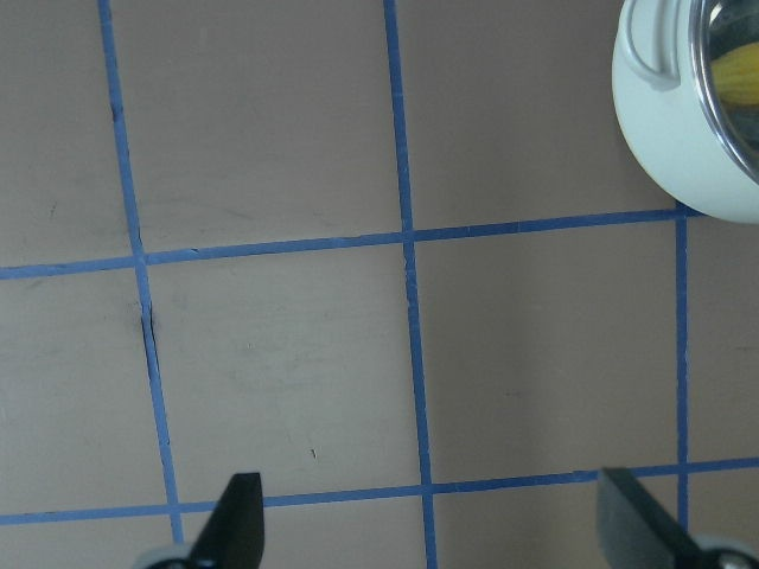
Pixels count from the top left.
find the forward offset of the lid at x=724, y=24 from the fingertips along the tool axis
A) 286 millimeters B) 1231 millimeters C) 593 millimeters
A) 286 millimeters
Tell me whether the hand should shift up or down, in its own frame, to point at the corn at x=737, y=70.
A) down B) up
B) up
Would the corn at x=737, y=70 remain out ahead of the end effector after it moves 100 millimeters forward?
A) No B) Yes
B) Yes
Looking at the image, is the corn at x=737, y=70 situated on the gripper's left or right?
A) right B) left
A) right
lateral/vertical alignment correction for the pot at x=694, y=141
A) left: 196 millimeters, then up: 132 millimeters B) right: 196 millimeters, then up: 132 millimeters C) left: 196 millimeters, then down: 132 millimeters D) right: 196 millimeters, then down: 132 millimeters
B) right: 196 millimeters, then up: 132 millimeters
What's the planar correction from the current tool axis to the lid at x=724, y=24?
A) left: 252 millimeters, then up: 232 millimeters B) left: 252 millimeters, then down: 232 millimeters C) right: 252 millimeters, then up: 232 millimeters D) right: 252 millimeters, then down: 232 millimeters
C) right: 252 millimeters, then up: 232 millimeters
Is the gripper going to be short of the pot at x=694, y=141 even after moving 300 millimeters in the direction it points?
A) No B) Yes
A) No
